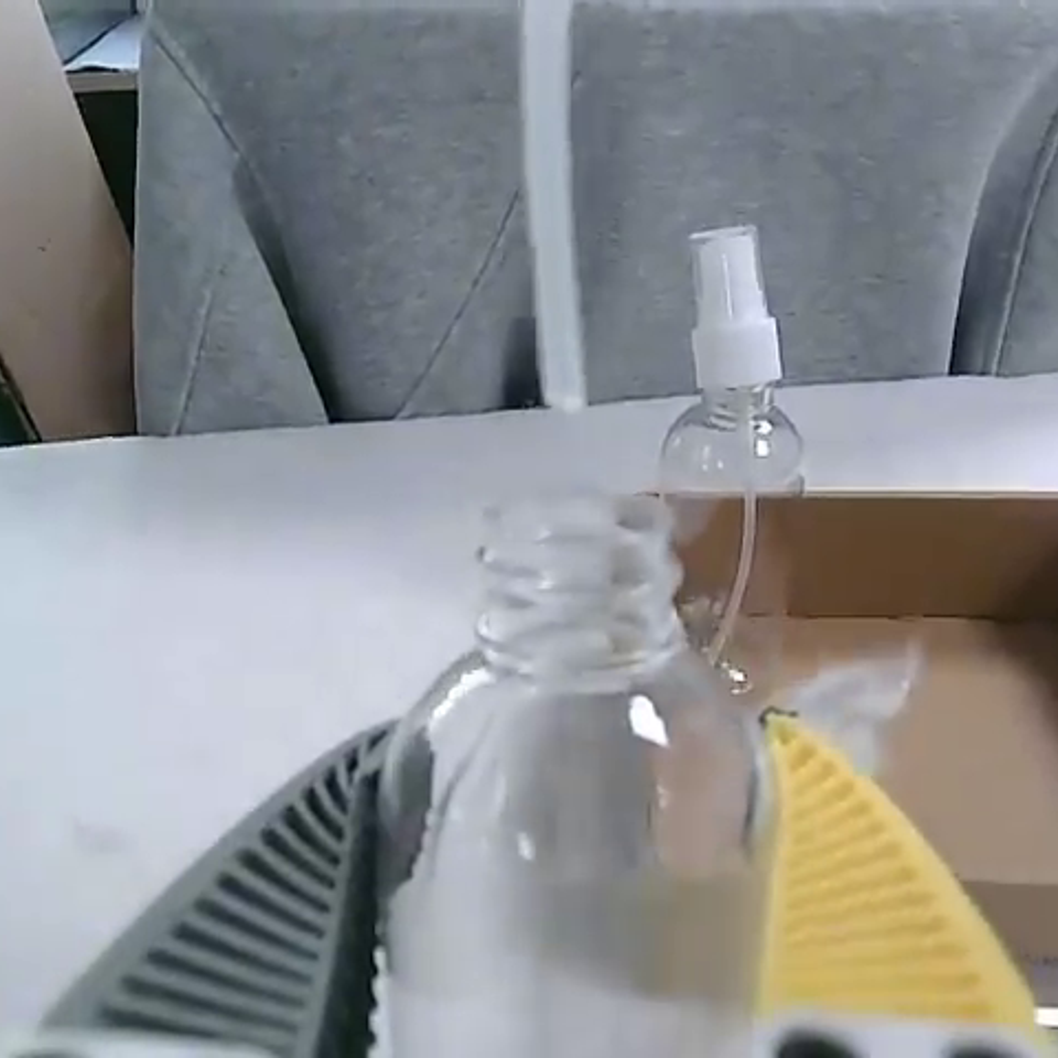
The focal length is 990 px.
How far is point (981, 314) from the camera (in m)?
0.508
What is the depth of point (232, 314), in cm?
47.7
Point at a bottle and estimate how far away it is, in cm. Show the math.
Pixel: (735, 446)
Endpoints: (662, 466), (801, 466)
Size in pixels = 801 - 662 = 139 px
True size ≈ 4.1 cm
Distance from the camera = focal length · true size / size in pixels = 990 · 4.1 / 139 = 29.2 cm
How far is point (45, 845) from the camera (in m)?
0.295
